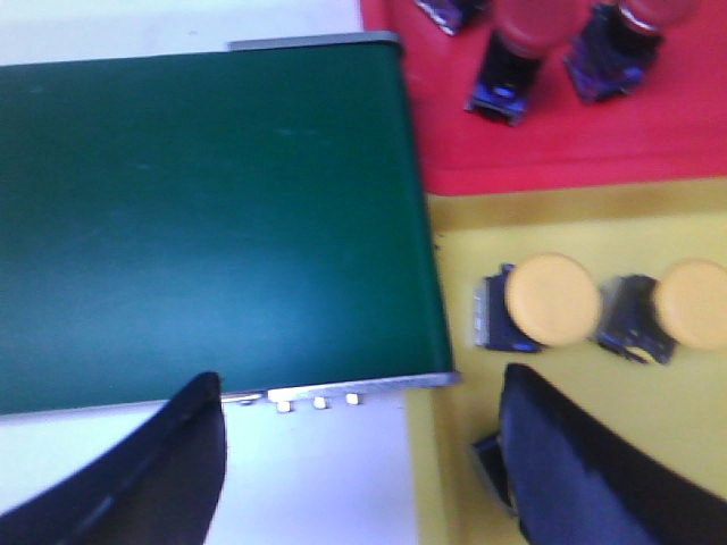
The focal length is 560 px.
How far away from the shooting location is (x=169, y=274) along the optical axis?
23.0 centimetres

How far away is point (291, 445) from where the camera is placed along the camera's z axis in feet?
0.94

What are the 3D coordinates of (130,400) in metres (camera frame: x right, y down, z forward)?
(-0.089, 0.055, 0.219)

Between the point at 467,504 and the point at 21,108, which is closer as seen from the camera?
the point at 21,108

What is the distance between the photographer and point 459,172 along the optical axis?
0.29m

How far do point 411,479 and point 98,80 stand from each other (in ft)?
0.74

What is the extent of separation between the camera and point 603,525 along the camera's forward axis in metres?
0.07

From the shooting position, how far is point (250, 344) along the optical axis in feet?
0.74

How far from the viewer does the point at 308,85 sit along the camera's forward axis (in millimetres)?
251

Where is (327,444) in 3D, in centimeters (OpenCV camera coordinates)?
(-1.6, 9.5, 28.7)

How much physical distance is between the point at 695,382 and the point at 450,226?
155 millimetres

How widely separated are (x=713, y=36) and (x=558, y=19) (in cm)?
16.0

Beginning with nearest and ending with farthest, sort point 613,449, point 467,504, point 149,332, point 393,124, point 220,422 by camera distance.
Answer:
1. point 613,449
2. point 220,422
3. point 149,332
4. point 393,124
5. point 467,504

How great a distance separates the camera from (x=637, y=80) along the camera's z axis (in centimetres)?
31.1

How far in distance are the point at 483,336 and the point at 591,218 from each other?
0.311 ft

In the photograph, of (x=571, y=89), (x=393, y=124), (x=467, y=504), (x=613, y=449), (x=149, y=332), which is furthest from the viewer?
(x=571, y=89)

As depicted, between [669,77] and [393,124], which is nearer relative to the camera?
[393,124]

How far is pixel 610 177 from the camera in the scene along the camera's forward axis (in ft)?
0.95

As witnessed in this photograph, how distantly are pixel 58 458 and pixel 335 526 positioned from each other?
0.14m

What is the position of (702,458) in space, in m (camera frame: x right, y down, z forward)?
(0.179, 0.104, 0.294)

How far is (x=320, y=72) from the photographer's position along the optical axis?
253 millimetres

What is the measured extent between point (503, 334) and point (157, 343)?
156mm

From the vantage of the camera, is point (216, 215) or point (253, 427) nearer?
point (216, 215)
